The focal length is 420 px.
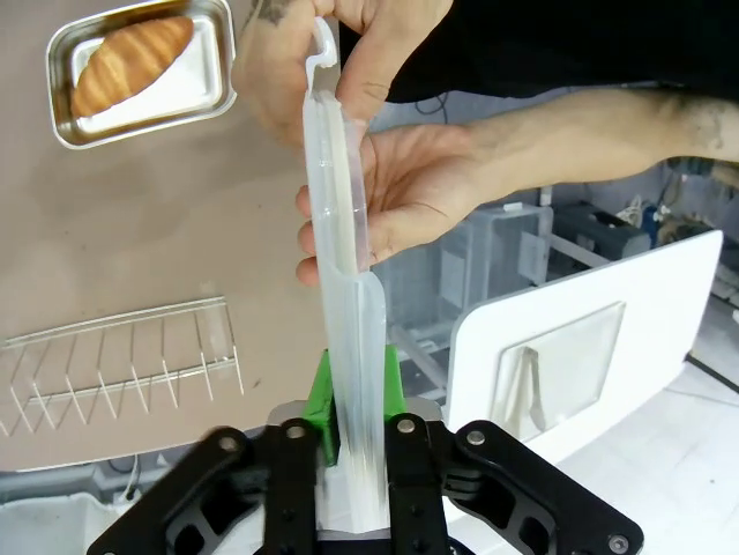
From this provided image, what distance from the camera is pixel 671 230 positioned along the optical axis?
221.2cm

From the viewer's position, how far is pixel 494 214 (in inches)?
62.56

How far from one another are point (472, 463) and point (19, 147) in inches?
19.28

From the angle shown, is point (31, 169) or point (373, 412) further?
point (31, 169)

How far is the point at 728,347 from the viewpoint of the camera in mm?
1996

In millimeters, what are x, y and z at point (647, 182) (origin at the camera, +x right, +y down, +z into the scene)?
(1653, -615, 2077)

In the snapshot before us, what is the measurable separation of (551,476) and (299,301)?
0.457 m

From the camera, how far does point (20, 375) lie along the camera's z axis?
1.272ft

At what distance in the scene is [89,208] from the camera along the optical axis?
375 mm

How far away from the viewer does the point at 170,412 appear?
19.60 inches

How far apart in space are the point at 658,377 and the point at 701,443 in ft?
2.883

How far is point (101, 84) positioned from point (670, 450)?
7.455ft

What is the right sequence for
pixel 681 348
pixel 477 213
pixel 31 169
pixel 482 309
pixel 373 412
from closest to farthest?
1. pixel 373 412
2. pixel 31 169
3. pixel 482 309
4. pixel 681 348
5. pixel 477 213

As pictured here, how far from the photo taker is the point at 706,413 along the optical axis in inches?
65.38

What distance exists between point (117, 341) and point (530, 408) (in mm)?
771

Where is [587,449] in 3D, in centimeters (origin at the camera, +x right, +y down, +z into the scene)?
(96.6, 72.7, 160.3)

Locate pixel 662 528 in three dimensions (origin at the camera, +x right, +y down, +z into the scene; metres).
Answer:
(1.179, 0.981, 1.191)

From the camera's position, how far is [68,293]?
39.3 cm

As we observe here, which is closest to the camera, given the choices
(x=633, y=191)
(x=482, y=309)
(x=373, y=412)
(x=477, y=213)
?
(x=373, y=412)

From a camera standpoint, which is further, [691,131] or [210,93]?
[210,93]

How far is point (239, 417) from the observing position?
21.55 inches

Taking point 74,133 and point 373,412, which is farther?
point 74,133

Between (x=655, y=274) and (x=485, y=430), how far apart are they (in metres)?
1.062
